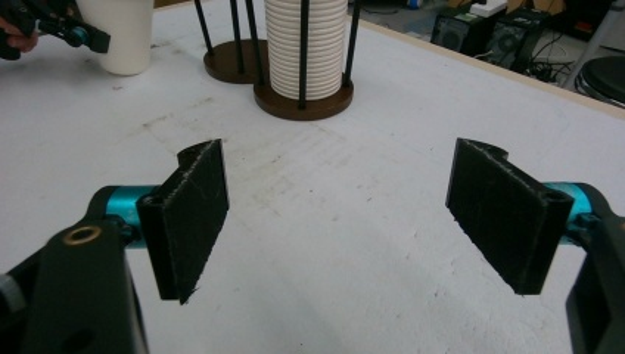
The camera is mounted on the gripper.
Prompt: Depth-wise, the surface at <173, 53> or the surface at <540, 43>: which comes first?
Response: The surface at <173, 53>

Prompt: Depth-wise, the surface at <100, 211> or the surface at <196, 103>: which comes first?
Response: The surface at <100, 211>

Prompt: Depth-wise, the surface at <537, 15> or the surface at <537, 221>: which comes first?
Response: The surface at <537, 221>

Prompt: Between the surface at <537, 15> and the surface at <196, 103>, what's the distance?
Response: 182.4 centimeters

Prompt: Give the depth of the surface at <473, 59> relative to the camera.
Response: 42.5 centimeters

